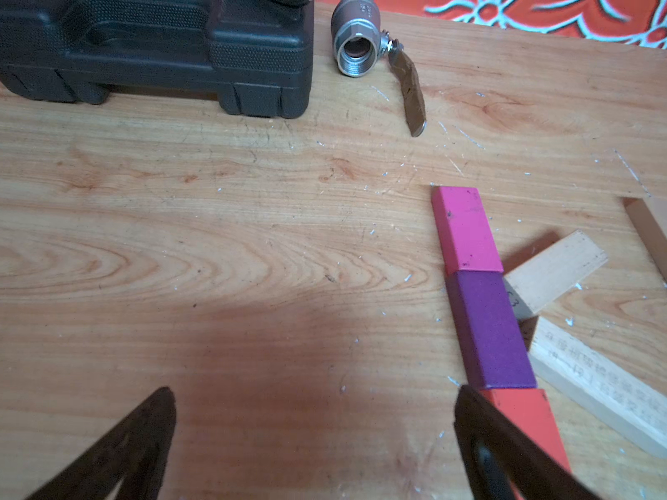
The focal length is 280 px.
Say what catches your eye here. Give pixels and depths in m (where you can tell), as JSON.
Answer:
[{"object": "black case", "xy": [136, 46]}, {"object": "red block", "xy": [530, 415], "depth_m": 0.143}, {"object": "metal valve", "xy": [359, 40], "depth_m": 0.257}]

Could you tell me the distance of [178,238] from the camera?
172 millimetres

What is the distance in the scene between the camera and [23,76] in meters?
0.180

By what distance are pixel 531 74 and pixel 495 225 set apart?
212mm

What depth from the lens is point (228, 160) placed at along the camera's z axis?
0.669 ft

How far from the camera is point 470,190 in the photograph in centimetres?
20.5

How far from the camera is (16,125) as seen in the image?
0.192m

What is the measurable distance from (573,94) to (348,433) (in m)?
0.373

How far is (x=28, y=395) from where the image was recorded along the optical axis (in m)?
0.127

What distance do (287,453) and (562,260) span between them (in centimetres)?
19.4

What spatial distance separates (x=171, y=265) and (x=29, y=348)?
0.248 feet

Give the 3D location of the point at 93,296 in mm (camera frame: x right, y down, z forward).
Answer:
(-136, 25, 150)

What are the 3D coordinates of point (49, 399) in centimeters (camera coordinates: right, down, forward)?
(-13.6, 6.7, 12.7)

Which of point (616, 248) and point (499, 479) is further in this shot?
point (616, 248)

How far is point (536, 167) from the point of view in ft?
0.803

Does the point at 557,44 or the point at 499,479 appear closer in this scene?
the point at 499,479

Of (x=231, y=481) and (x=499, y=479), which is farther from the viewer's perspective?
(x=231, y=481)

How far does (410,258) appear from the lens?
7.46 inches
